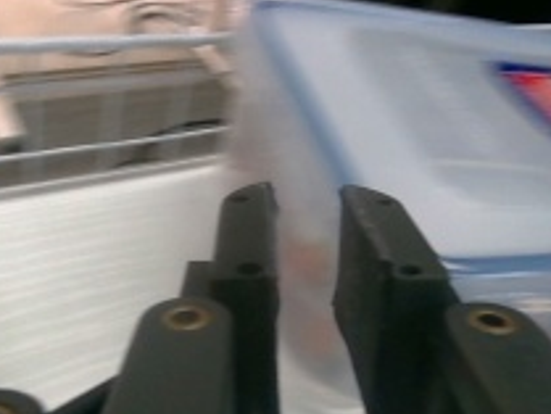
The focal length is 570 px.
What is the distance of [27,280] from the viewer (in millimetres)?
383

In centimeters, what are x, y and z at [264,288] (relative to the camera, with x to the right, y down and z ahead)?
(-0.2, 1.2, 8.2)

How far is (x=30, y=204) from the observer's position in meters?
0.434

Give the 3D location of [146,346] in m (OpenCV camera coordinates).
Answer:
(-0.015, 0.017, 0.067)

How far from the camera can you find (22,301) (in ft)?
1.216

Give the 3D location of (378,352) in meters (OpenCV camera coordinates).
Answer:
(0.015, 0.021, 0.082)

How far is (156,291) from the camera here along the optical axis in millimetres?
407

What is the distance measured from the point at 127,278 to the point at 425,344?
0.354m

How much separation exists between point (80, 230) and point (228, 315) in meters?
0.381

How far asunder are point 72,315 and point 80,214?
94 mm

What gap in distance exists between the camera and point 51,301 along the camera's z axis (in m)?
0.377

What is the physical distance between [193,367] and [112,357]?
321 mm

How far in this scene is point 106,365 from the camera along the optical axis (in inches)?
13.97

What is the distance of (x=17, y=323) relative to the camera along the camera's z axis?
35.8cm

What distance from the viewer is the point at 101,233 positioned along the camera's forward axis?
1.418ft

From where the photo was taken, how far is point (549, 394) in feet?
0.195
